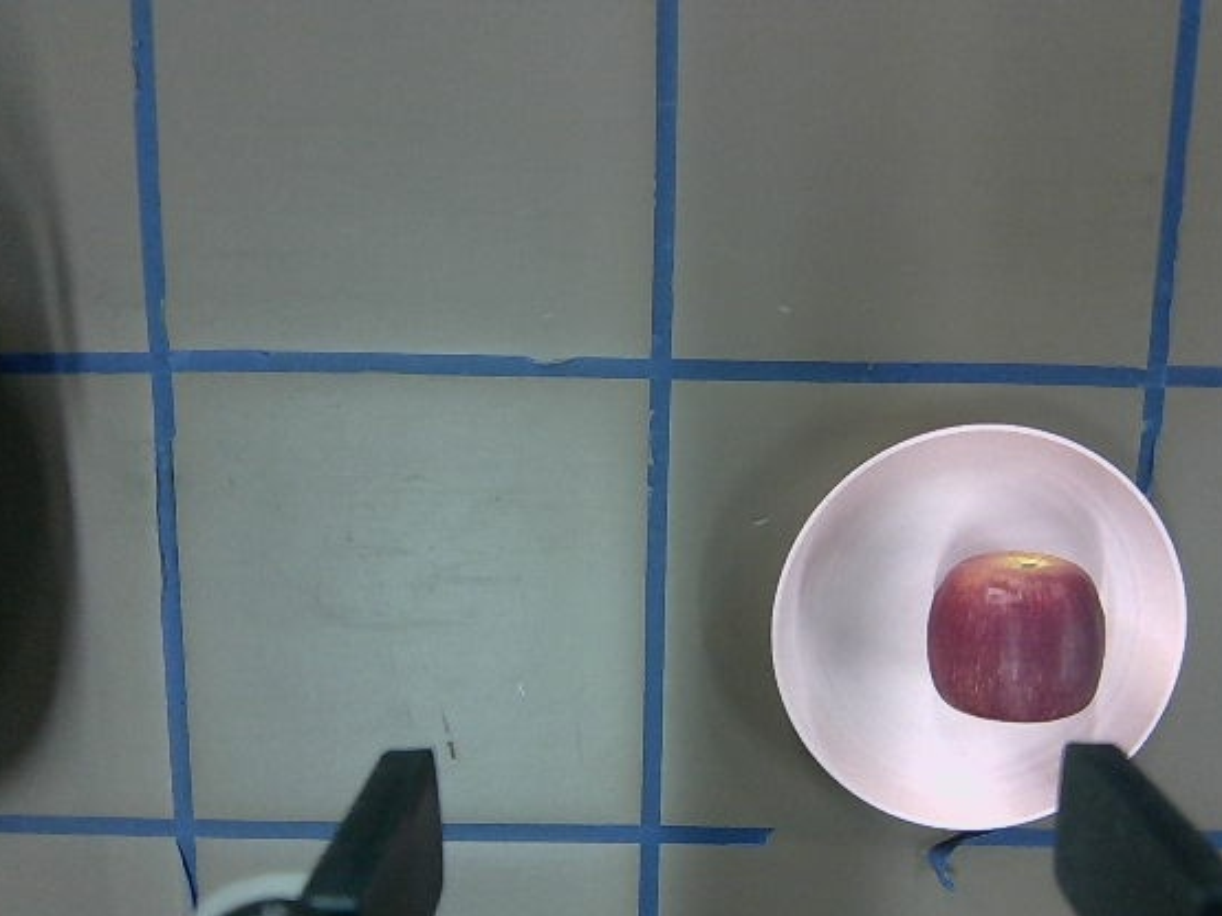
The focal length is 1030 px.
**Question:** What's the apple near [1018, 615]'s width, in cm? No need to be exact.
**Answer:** approx. 7 cm

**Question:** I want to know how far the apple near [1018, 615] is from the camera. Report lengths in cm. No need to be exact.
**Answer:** approx. 44 cm

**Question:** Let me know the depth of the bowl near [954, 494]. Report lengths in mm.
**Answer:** approx. 505 mm

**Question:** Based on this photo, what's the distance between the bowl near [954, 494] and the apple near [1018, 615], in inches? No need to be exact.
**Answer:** approx. 3 in

